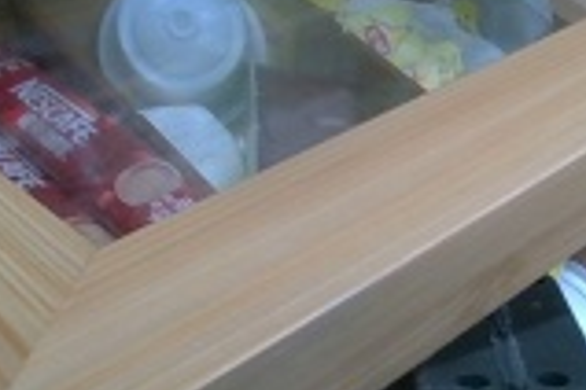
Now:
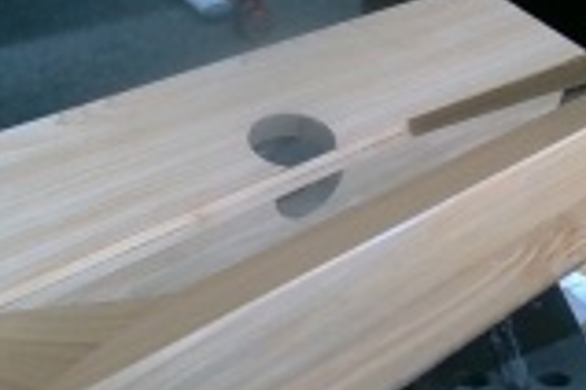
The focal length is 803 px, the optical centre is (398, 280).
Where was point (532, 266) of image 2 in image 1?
moved
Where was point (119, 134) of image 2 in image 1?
out of view
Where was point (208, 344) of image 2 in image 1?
moved
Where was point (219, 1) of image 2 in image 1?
out of view
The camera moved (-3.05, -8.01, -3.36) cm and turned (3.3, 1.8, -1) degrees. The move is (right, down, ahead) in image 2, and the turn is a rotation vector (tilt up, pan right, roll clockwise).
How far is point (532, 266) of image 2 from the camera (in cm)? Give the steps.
In image 1: it moved, so can't triangulate
Depth by eye: about 8.9 cm
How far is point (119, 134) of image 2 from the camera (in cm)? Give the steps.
In image 1: out of view, so can't triangulate
Depth by eye: about 43.7 cm
